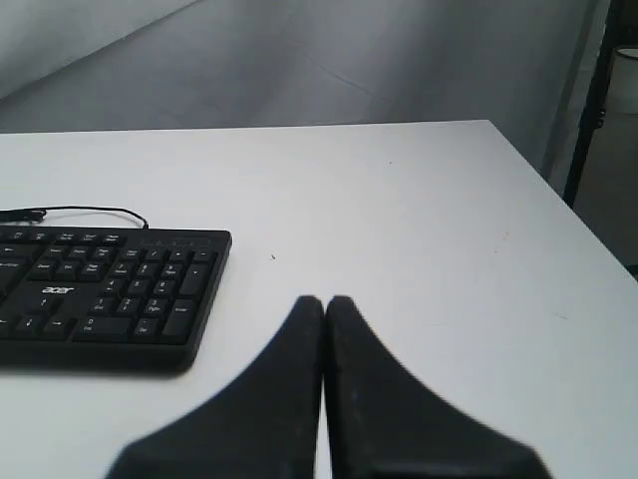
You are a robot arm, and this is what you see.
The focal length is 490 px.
Is the dark frame post at less than 570 mm from the camera? (yes/no) No
Tell me how far into the scene the keyboard near <111, 295> sits, measured from the camera. 356 mm
What depth would a depth sensor at the camera report for point <174, 415>? 304 mm
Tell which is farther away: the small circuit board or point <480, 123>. Not in the image
